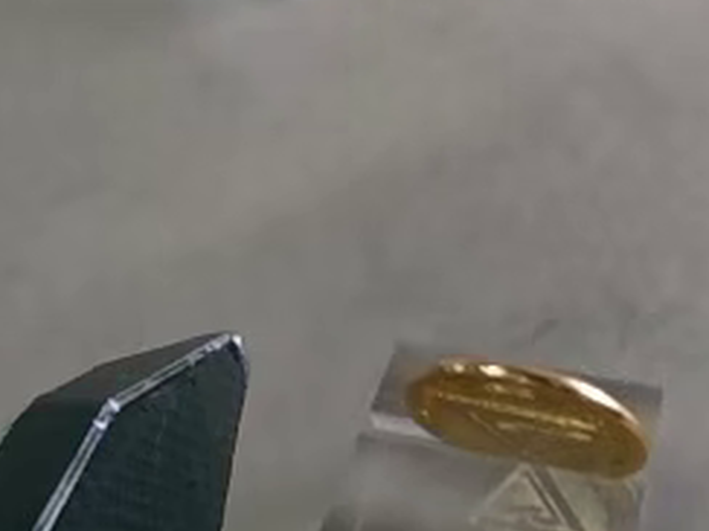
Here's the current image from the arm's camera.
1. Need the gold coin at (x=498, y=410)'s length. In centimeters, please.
About 2.5 cm.
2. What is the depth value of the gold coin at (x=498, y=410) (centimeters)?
About 11.8 cm.
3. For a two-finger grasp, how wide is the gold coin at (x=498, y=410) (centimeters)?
About 1.0 cm.
